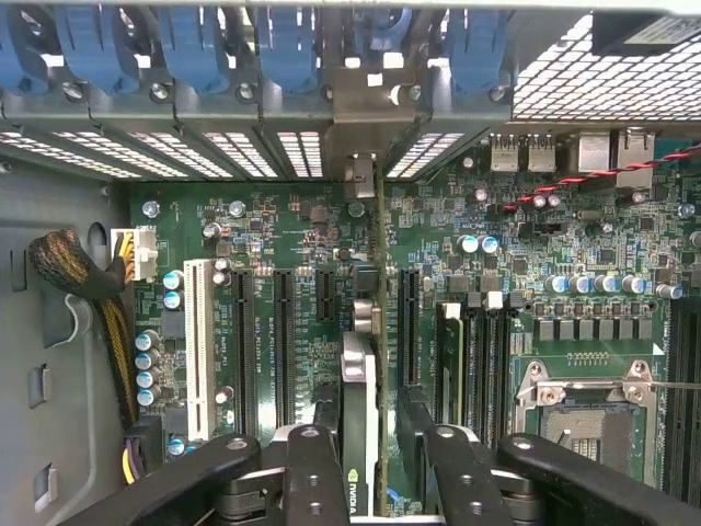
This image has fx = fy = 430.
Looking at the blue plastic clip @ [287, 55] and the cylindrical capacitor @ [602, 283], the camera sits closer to the blue plastic clip.
